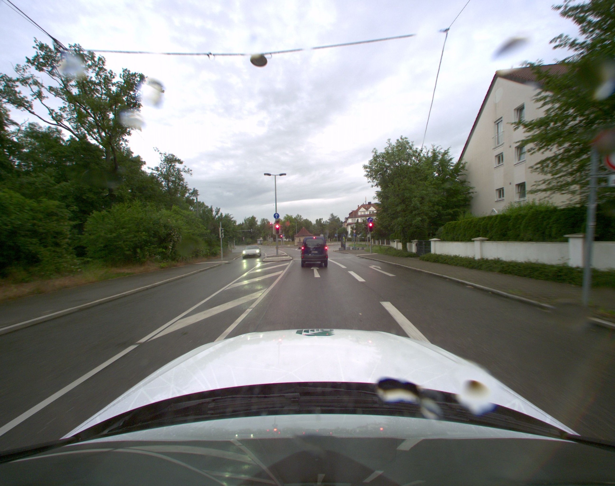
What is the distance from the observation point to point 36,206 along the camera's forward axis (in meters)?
10.1

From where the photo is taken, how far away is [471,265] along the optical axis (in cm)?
1060

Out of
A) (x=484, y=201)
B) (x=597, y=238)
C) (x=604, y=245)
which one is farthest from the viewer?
(x=484, y=201)

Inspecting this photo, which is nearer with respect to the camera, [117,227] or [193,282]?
[193,282]

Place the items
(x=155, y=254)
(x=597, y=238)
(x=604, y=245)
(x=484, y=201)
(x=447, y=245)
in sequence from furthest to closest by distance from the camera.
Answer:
1. (x=484, y=201)
2. (x=155, y=254)
3. (x=447, y=245)
4. (x=597, y=238)
5. (x=604, y=245)

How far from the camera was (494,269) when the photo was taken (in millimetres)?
9465

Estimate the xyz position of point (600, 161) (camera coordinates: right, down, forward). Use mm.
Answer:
(5459, -1489, 4344)

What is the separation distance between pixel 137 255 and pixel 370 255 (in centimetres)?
1786

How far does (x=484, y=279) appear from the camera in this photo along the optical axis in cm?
783

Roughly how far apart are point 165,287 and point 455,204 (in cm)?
2437

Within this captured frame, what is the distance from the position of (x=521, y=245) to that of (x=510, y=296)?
16.0ft

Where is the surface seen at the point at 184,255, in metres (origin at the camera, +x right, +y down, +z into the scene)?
(-11.10, 1.16, 19.96)

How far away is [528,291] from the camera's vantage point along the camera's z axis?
605cm

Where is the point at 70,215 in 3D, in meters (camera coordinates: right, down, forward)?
(-12.60, -1.32, 12.01)

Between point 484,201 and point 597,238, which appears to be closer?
point 597,238

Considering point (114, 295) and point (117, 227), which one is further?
point (117, 227)

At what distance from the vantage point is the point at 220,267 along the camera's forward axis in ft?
53.5

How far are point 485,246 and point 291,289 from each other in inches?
382

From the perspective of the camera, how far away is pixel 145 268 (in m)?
15.2

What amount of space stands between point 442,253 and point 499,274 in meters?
5.25

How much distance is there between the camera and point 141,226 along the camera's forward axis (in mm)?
15849

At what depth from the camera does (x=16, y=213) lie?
30.3 ft

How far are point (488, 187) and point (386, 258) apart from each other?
11.2 m
